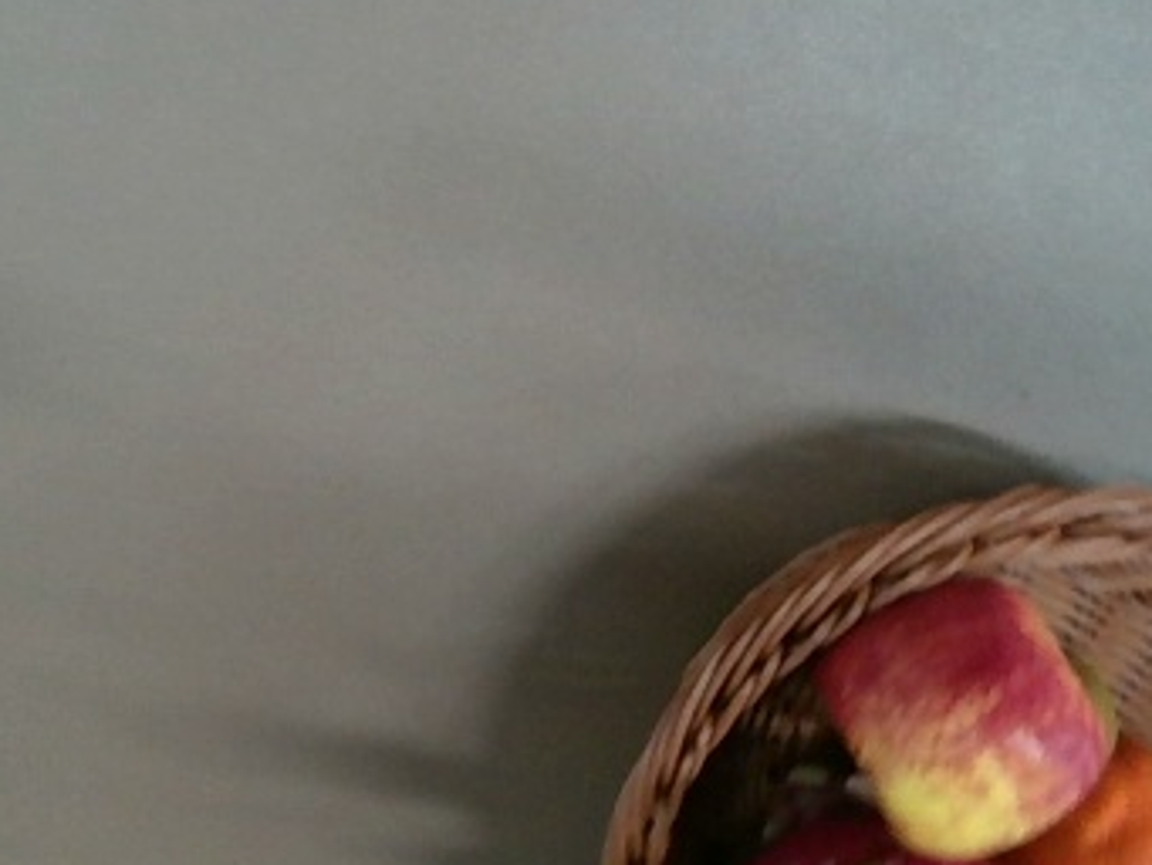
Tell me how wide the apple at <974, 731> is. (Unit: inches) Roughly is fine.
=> 2in.
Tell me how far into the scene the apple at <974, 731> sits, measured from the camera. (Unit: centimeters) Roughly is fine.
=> 32cm.
